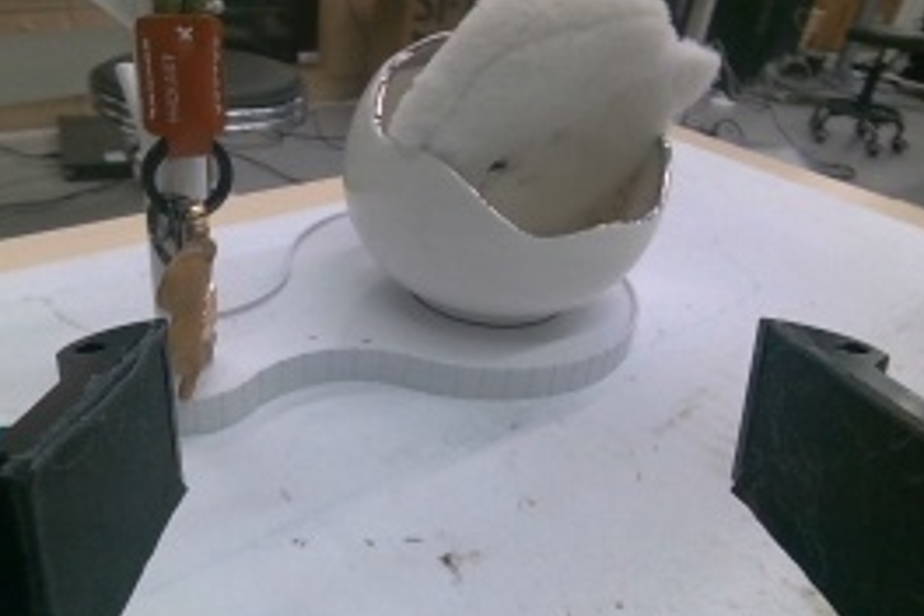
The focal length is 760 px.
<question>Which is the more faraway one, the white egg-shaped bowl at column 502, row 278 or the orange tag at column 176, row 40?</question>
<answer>the white egg-shaped bowl</answer>
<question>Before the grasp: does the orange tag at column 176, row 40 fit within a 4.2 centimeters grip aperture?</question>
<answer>yes</answer>
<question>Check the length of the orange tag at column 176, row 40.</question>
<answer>4.0 centimeters</answer>
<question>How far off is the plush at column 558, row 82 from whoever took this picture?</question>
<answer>25.8 centimeters</answer>
